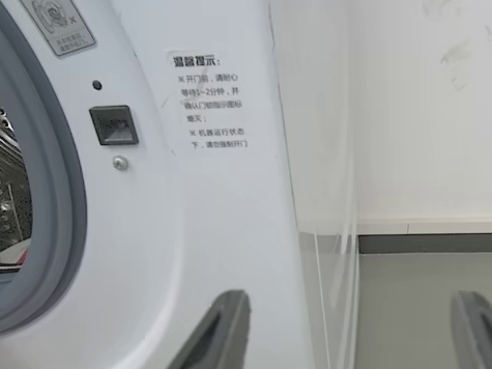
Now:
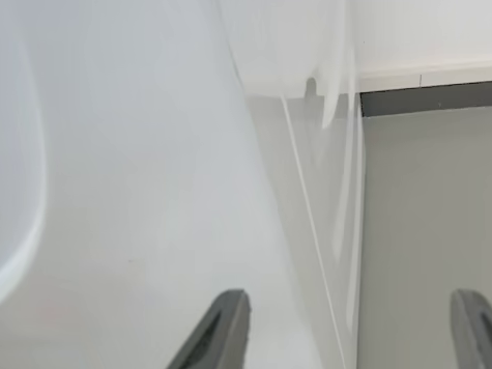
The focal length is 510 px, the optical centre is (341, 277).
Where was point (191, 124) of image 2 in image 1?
[270, 295]
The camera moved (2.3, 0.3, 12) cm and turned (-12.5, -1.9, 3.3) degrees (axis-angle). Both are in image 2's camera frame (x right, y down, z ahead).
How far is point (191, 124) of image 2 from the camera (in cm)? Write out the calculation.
Same point in image 1: (270, 295)
Lens distortion: small
Corrected for the turn = (270, 295) rotated by (12.5, 1.9, -3.3) degrees = (284, 187)
Shift in x = 284 - 191 = 93 px
Pixels from centre = 284 - 341 = -57 px
Depth = (focal length * move right - pixels from centre * move ahead) / shift = (510 * 2.3 - (-57) * 12) / 93 = (1173 - (-684)) / 93 = 1857 / 93 = 20.0 cm
